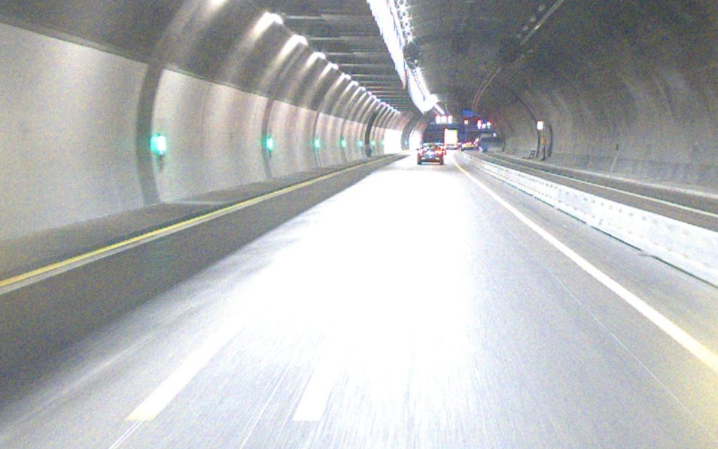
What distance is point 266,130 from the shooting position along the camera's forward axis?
47.9 meters

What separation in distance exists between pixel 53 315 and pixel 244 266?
4439mm

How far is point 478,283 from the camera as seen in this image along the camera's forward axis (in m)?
13.5

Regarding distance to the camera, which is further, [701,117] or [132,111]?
[701,117]

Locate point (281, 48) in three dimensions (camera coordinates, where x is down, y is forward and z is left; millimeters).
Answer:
(-5825, 42223, 2675)

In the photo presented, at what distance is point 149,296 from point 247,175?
1158 inches

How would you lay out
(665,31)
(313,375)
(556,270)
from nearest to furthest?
(313,375) < (556,270) < (665,31)

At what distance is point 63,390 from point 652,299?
6396mm

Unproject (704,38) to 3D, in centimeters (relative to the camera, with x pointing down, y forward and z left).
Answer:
(-590, 3960, -1155)

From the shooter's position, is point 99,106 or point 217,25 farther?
point 217,25

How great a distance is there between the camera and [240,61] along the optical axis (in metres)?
36.8

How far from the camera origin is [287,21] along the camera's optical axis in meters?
39.2

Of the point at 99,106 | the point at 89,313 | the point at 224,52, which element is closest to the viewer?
the point at 89,313

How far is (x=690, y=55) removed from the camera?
42.7 m

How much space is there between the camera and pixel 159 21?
2548 centimetres

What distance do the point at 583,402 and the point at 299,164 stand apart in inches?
2043

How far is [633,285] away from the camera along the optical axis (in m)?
13.3

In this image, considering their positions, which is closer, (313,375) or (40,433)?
(40,433)

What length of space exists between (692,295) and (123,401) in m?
6.97

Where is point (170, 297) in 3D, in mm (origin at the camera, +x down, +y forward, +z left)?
(700, 12637, 1911)

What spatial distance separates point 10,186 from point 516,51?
59618 millimetres

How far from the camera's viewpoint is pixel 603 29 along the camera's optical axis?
5262 cm

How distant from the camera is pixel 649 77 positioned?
52.0 m
